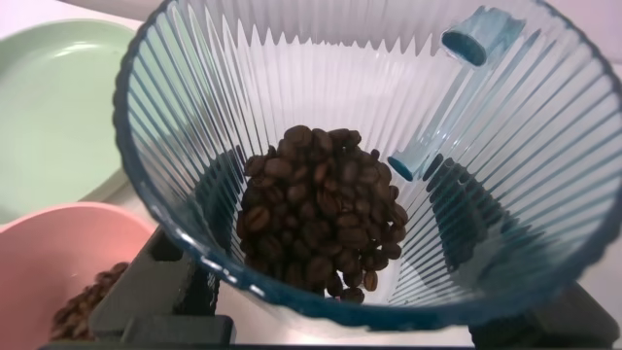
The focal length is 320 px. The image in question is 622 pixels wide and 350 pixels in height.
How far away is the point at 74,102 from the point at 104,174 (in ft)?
0.306

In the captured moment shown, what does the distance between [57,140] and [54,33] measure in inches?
4.77

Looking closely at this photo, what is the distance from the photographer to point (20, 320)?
0.198m

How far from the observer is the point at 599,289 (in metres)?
0.226

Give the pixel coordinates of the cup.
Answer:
(389, 146)

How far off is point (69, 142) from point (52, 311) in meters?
0.146

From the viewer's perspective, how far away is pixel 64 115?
0.959 feet

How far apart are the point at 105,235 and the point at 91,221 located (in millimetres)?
14

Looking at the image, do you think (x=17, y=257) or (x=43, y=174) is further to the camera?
(x=43, y=174)

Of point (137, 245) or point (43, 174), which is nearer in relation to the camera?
point (137, 245)

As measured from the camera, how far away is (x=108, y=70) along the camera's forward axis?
1.020 ft

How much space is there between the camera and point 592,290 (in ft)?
0.740

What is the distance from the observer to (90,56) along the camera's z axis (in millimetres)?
318

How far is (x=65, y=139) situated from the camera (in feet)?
0.923

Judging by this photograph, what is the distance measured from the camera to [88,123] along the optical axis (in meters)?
0.287

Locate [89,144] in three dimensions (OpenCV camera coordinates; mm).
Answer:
(-194, -30, 278)

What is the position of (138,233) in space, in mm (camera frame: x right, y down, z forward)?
(-107, 35, 198)

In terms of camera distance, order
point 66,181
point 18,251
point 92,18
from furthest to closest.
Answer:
1. point 92,18
2. point 66,181
3. point 18,251
